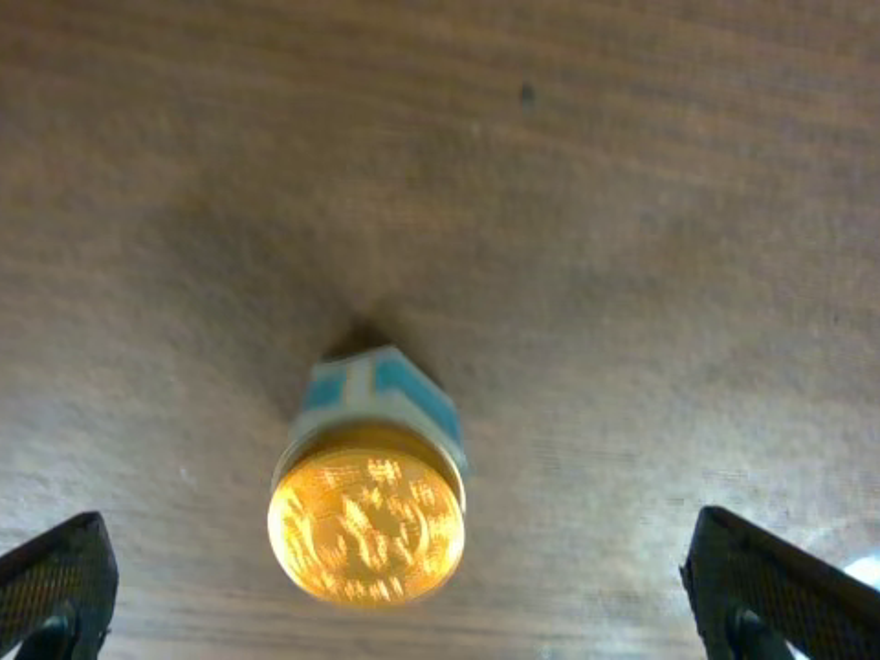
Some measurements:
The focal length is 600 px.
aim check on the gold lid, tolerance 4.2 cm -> Yep
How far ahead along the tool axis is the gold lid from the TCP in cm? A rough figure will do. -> 2 cm
